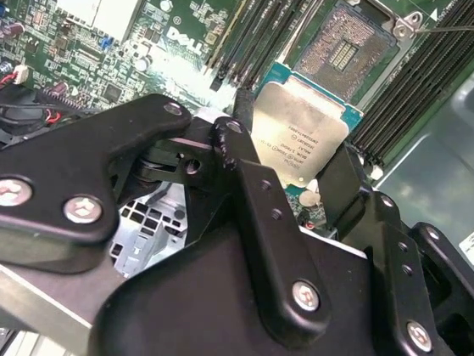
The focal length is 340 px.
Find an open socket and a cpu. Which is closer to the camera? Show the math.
Open socket: pixel (348, 42), depth ≈ 23.8 cm
Cpu: pixel (301, 138), depth ≈ 14.6 cm
Depths: 14.6 < 23.8
Answer: cpu
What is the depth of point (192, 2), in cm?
22.6
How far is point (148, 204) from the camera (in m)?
0.32
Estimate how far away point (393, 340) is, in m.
0.06
